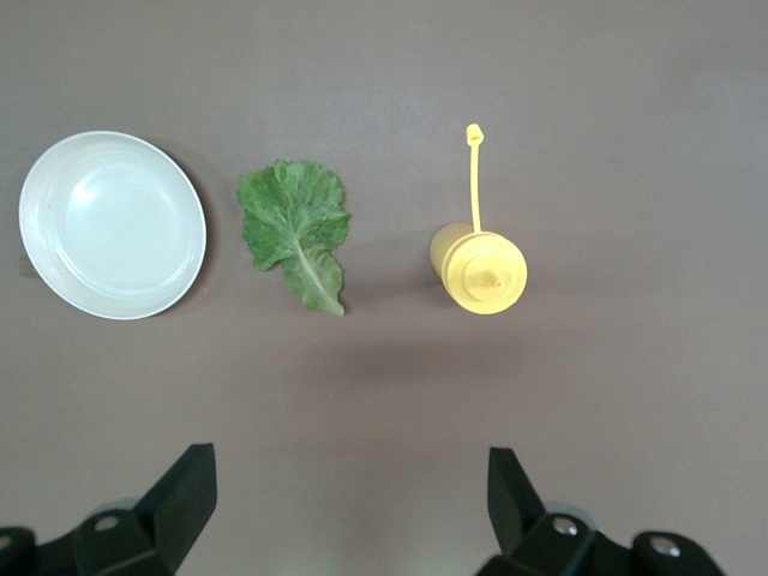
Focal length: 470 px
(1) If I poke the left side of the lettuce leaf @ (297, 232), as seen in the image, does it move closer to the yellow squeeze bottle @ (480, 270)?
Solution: yes
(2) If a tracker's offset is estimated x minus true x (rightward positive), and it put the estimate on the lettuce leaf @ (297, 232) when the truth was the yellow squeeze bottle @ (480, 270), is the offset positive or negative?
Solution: negative
